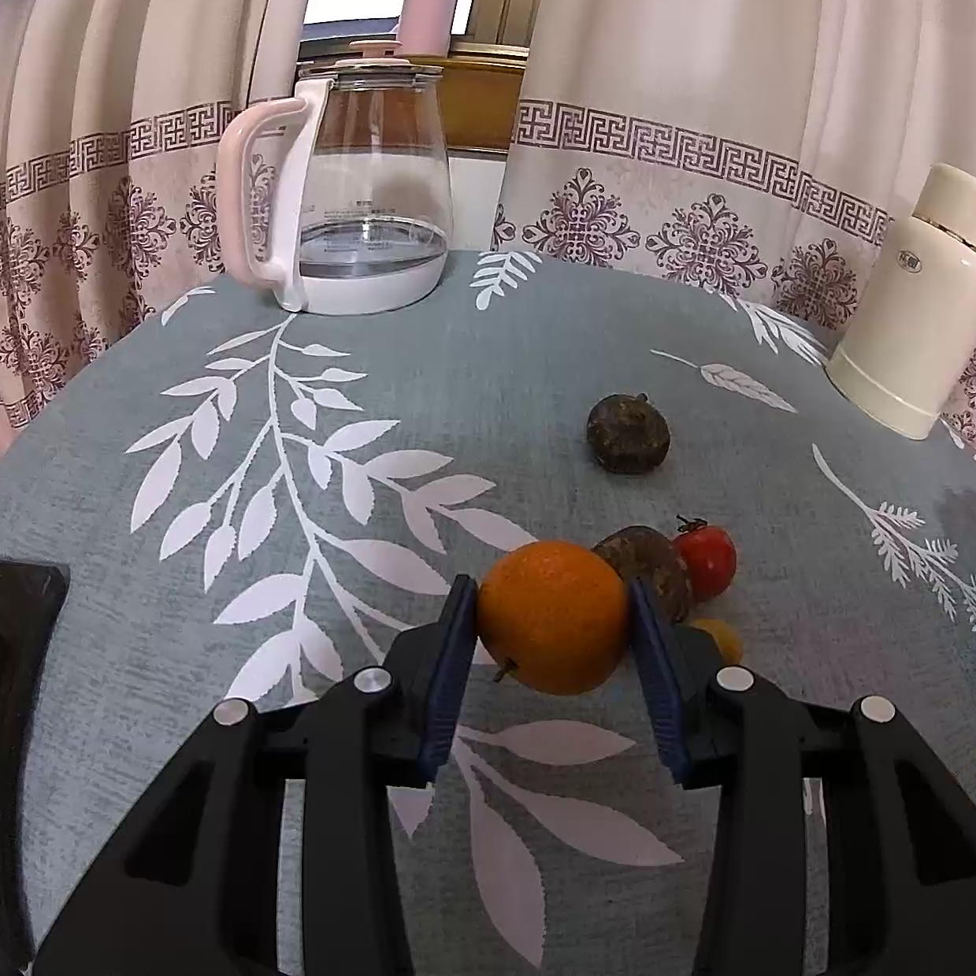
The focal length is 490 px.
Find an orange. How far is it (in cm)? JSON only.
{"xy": [552, 607], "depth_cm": 10.5}
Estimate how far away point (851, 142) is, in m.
0.418
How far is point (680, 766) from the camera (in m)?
0.066
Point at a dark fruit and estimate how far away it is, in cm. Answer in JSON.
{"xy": [626, 433], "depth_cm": 22.6}
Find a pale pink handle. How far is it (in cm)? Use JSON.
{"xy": [254, 120], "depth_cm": 19.2}
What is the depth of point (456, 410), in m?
0.246
